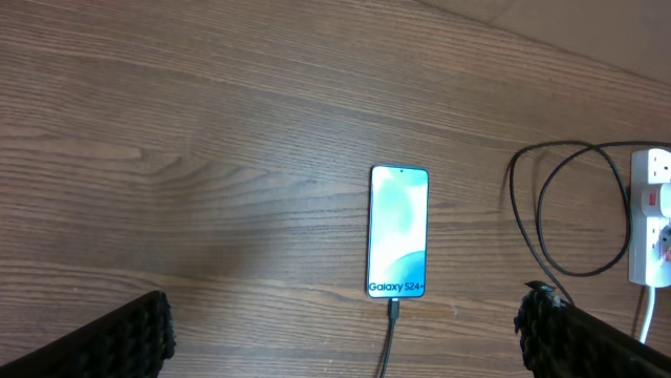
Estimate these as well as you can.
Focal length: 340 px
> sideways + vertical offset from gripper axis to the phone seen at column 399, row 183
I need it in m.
Move the gripper 0.078 m to the right and 0.103 m down.
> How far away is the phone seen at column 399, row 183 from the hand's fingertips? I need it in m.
I estimate 0.332 m.
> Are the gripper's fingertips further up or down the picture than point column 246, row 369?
The gripper's fingertips are further up in the picture.
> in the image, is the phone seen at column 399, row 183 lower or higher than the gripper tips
The phone seen at column 399, row 183 is higher in the image.
